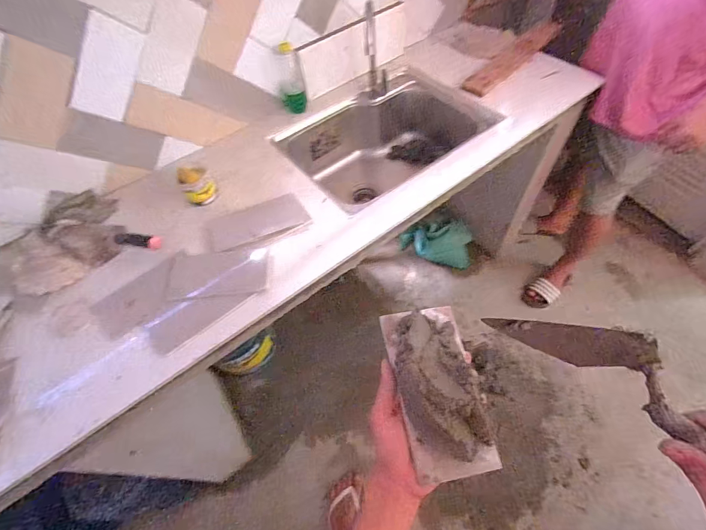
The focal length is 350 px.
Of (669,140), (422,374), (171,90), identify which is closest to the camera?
(422,374)

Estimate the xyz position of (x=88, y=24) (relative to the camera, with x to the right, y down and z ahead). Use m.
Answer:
(-0.509, -0.463, 0.666)

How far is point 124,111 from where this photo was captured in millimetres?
802

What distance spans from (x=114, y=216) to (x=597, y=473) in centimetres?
167.9

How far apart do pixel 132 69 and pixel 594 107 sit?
4.376ft

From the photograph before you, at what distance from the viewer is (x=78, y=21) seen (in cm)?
65.5

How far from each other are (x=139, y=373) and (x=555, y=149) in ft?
4.730

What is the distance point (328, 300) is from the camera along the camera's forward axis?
1729 millimetres

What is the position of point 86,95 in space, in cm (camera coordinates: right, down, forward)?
(-56.9, -36.1, 73.8)

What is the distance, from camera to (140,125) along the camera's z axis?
0.839 m

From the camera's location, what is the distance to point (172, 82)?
32.59 inches

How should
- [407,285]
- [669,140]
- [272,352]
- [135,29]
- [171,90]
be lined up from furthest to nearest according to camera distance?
[407,285], [272,352], [669,140], [171,90], [135,29]

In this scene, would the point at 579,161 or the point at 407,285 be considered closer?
the point at 579,161

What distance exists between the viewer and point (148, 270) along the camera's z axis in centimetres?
71.0

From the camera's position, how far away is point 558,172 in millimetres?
1481

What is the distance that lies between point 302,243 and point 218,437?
47.91 inches

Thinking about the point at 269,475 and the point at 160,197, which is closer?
the point at 160,197

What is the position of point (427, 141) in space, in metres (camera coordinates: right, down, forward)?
(0.254, -0.420, 1.181)

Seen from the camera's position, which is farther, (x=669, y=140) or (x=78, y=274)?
(x=669, y=140)

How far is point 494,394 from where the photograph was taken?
1.319 metres

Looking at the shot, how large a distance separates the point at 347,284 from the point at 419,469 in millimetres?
1381

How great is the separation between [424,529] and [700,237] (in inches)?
68.49

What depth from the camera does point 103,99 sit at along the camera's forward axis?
0.762 meters
